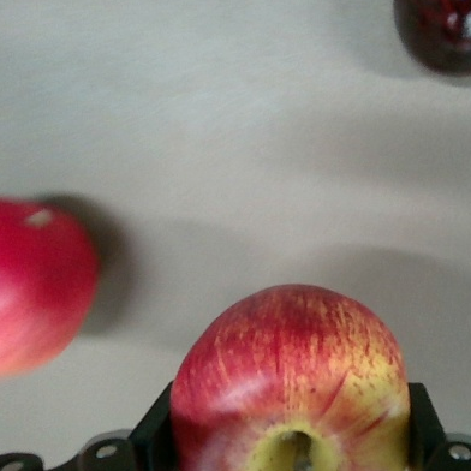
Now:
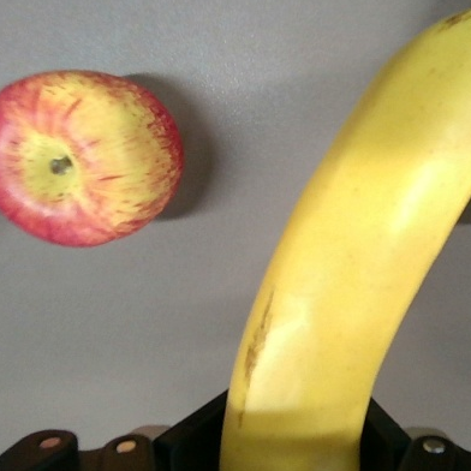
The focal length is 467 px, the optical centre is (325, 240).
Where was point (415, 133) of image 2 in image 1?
out of view
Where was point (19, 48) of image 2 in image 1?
[244, 179]
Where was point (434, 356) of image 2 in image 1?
out of view
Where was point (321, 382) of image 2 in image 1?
out of view
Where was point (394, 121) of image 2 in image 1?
out of view
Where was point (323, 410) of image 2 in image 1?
out of view
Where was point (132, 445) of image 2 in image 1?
on the gripper
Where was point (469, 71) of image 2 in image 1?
out of view
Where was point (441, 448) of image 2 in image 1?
on the gripper
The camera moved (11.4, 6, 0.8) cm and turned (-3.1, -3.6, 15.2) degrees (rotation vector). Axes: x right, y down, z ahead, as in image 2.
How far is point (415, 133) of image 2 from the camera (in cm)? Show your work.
Same point in image 1: out of view, so can't triangulate
Depth by eye ≈ 10.3 cm
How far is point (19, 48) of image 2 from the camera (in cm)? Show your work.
Same point in image 1: (244, 179)
Lens distortion: small
With the camera's turn undone = (244, 179) rotated by (3.1, 3.6, -15.2) degrees = (257, 174)
Shift in x = 257 − 19 = 238 px
Pixels from centre = 257 − 325 = -68 px
Depth = (focal length × move right − pixels from centre × move ahead) ÷ shift = (467 × 11.4 − (-68) × 0.8) ÷ 238 = (5323.8 − (-54.4)) ÷ 238 = 5378.2 ÷ 238 = 22.6 cm
